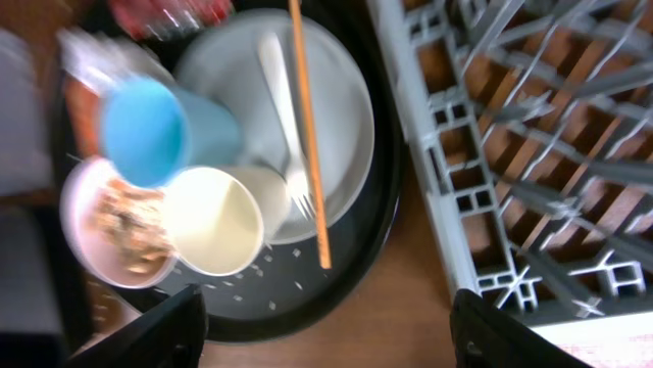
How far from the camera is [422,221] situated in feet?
0.908

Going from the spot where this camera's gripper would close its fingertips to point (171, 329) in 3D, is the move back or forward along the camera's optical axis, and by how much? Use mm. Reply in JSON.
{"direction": "back", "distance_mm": 20}

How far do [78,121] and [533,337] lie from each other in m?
0.385

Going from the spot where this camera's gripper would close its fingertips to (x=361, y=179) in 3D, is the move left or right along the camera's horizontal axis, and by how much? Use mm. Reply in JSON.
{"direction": "right", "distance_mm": 30}

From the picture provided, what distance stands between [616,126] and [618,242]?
0.080 m

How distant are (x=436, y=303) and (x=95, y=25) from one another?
408mm

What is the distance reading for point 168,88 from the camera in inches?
8.66

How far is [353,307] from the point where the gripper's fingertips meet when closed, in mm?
222

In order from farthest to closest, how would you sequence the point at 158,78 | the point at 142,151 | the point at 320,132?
the point at 158,78 > the point at 320,132 > the point at 142,151

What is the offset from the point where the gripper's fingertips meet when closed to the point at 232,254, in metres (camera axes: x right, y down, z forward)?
(-0.064, 0.015, 0.137)

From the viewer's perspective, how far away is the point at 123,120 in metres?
0.239

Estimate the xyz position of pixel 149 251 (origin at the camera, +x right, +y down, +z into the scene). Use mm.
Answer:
(-165, 65, 312)

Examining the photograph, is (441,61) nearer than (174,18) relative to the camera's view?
Yes

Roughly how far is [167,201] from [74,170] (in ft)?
0.670

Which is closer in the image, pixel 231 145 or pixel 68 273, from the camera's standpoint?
pixel 231 145

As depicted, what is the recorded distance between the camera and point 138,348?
2.46 inches

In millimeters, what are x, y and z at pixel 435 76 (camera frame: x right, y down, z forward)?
(86, -82, 253)

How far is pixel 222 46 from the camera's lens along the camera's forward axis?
290 mm

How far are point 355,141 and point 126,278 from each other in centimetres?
24.6

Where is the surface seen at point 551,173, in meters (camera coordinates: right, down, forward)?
(0.168, -0.007, 0.242)

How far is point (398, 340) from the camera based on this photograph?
0.967 ft

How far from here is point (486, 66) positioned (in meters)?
0.241

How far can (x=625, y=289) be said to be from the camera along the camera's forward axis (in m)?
0.231

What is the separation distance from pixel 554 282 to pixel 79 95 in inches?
16.28

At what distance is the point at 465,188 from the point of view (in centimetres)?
25.2

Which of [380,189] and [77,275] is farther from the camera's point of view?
[77,275]

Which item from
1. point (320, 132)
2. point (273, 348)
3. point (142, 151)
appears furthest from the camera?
point (273, 348)
